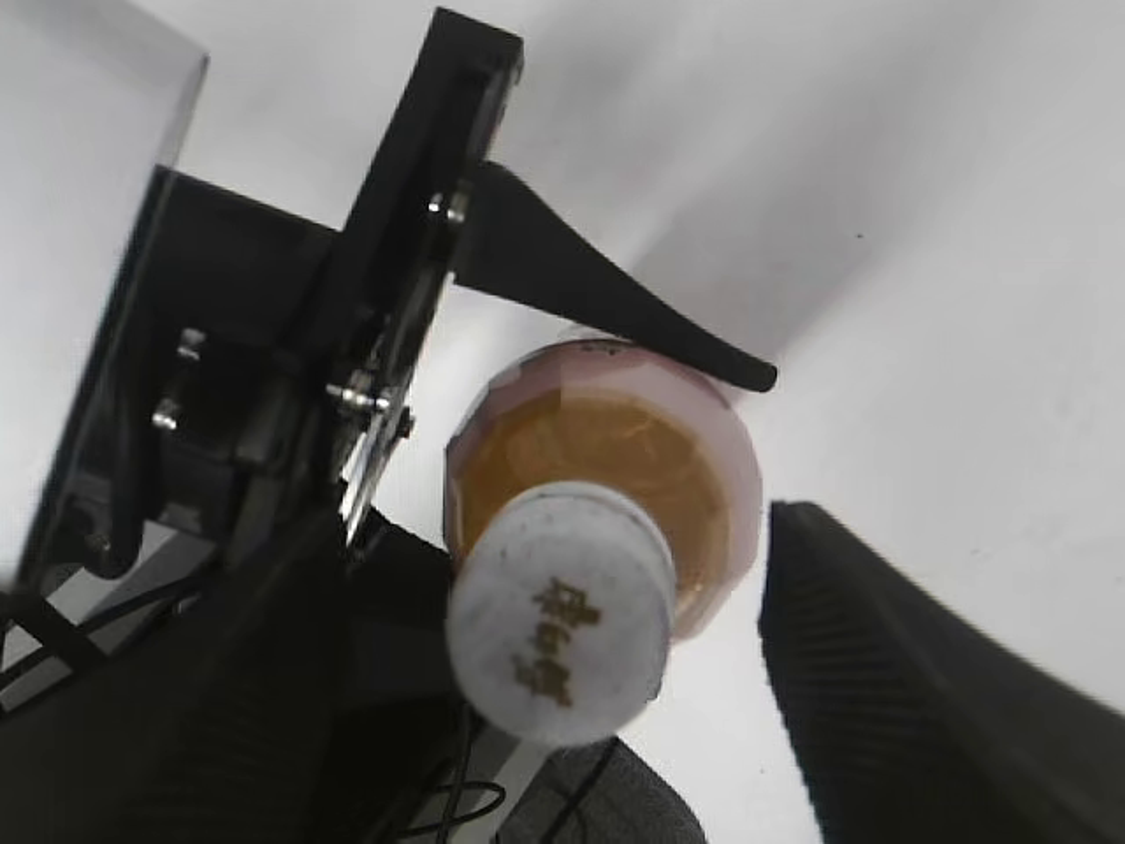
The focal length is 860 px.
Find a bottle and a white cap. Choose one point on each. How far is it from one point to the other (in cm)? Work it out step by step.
Bottle: at (591, 491), depth ≈ 12.3 cm
White cap: at (565, 593), depth ≈ 11.0 cm
Offset across the image ≈ 1.2 cm
Depth offset = 12.3 - 11.0 = 1.3 cm
Distance = √(offset across the image² + depth offset²) = √(1.2² + 1.3²) = 1.8 cm
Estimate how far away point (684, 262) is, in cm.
32.3
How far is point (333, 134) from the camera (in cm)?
33.5
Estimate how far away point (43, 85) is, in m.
0.092
